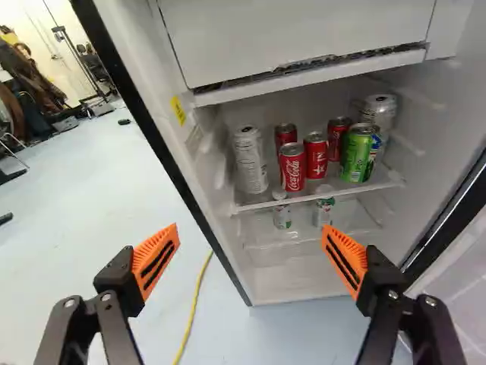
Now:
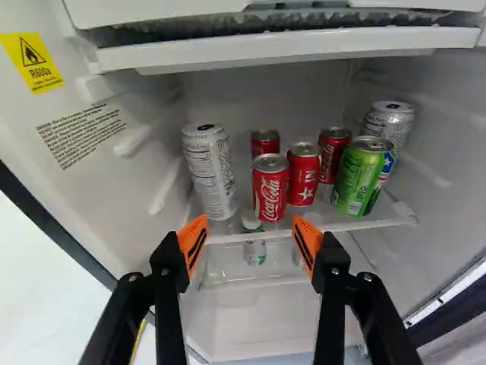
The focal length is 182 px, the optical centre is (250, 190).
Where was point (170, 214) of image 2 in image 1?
[225, 190]
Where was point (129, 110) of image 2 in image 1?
[203, 125]
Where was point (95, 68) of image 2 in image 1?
[192, 105]
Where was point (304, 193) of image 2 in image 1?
[317, 169]
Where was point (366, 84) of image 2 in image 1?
[365, 78]
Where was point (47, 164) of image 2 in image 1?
[189, 159]
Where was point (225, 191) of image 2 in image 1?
[261, 171]
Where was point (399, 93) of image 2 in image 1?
[388, 87]
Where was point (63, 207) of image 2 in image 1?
[194, 180]
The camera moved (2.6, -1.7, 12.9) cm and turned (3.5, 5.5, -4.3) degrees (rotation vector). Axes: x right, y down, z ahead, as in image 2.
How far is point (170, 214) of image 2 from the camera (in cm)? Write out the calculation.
Match in image 1: (225, 190)
Lens distortion: small
Corrected for the turn = (225, 190) rotated by (-3.5, -5.5, 4.3) degrees = (207, 199)
Parallax in x = 207 - 170 = 37 px
Pixels from centre = 207 - 250 = -43 px
Depth = (focal length * move right - pixels from centre * move ahead) / parallax = (182 * 2.6 - (-43) * 12.9) / 37 = (473.2 - (-554.7)) / 37 = 1027.9 / 37 = 27.8 cm
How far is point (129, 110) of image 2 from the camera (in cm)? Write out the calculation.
Match in image 1: (203, 125)
Lens distortion: small
Corrected for the turn = (203, 125) rotated by (-3.5, -5.5, 4.3) degrees = (190, 132)
Parallax in x = 190 - 129 = 61 px
Pixels from centre = 190 - 250 = -60 px
Depth = (focal length * move right - pixels from centre * move ahead) / parallax = (182 * 2.6 - (-60) * 12.9) / 61 = (473.2 - (-774)) / 61 = 1247.2 / 61 = 20.4 cm
